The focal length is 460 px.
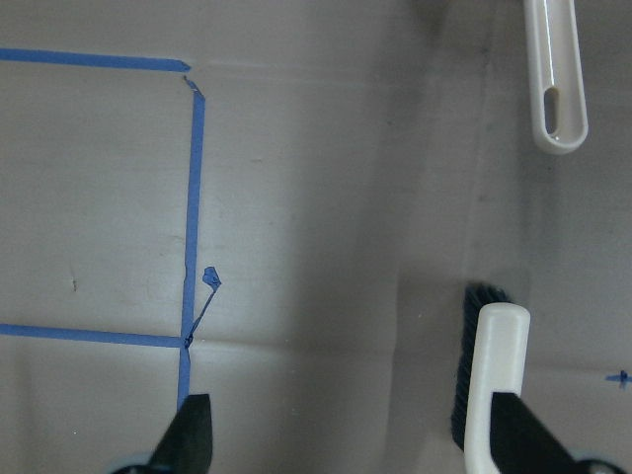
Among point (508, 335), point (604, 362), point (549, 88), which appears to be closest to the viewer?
point (549, 88)

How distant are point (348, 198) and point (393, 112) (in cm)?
8.0

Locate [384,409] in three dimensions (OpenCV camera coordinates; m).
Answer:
(0.054, 0.153, 0.410)

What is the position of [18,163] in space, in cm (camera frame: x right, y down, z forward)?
(-25.6, -6.1, 38.5)

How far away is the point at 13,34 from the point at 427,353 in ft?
1.421

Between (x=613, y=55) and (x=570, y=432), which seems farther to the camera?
(x=570, y=432)

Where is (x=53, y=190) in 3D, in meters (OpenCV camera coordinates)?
(-0.227, -0.039, 0.387)

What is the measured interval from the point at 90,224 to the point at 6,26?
171mm

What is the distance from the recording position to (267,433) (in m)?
0.414

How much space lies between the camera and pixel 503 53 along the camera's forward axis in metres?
0.369

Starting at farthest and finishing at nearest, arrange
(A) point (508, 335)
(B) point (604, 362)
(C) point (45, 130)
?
(B) point (604, 362)
(C) point (45, 130)
(A) point (508, 335)

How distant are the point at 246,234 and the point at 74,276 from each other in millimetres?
153

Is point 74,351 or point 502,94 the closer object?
point 502,94

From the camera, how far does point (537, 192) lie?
38.6cm

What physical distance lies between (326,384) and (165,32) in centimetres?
32.4

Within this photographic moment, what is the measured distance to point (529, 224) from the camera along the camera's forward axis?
39.0 centimetres

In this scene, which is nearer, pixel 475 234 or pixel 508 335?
pixel 508 335

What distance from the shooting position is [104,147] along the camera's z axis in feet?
1.254

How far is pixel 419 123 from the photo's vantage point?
1.238ft

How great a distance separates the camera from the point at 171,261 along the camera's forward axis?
1.290 feet

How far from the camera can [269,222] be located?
388mm

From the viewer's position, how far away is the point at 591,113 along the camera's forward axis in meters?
0.377

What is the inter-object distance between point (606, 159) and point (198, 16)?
35.3cm
